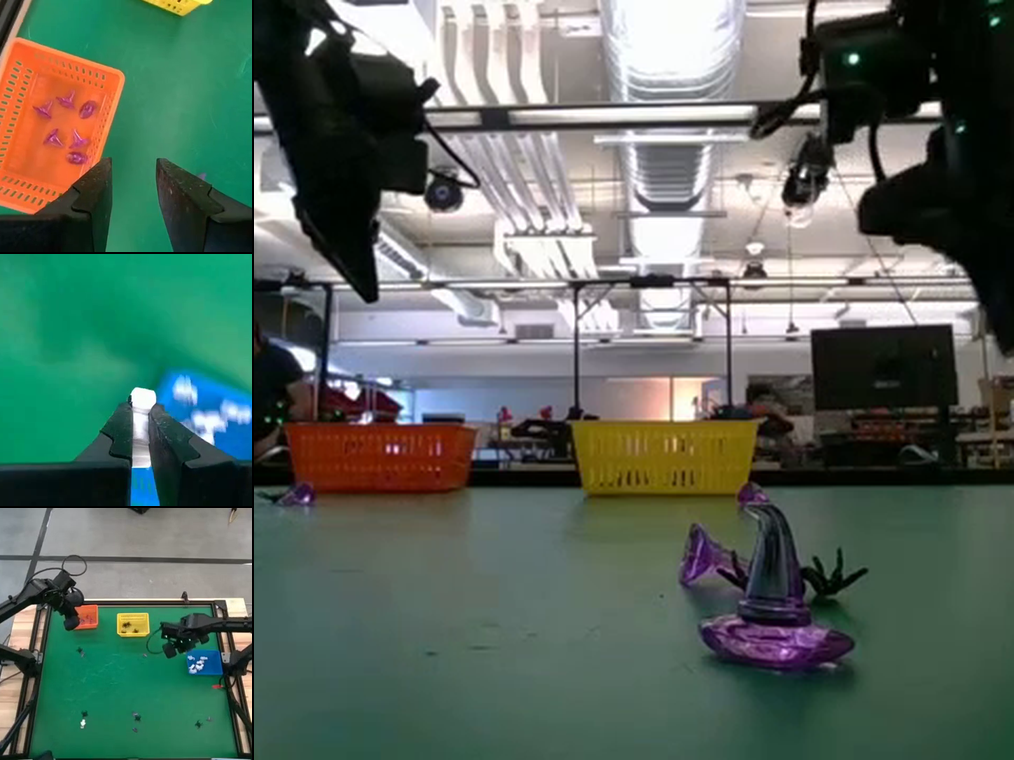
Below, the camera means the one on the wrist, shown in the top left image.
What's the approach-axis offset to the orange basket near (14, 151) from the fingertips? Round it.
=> Roughly 14 centimetres.
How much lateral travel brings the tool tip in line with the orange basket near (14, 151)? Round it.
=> 12 centimetres left.
